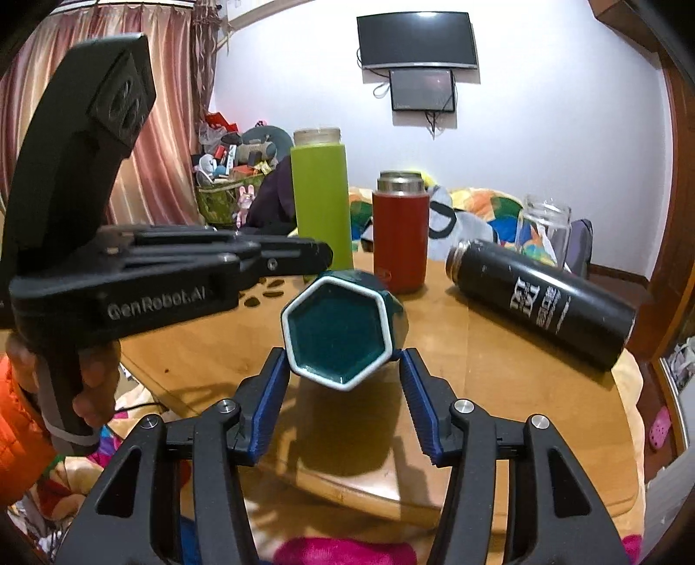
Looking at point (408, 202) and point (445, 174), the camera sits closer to point (408, 202).
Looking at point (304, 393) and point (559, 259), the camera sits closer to point (304, 393).
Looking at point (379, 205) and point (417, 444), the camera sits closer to point (417, 444).
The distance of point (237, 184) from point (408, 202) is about 169 cm.
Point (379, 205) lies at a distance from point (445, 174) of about 160 cm.
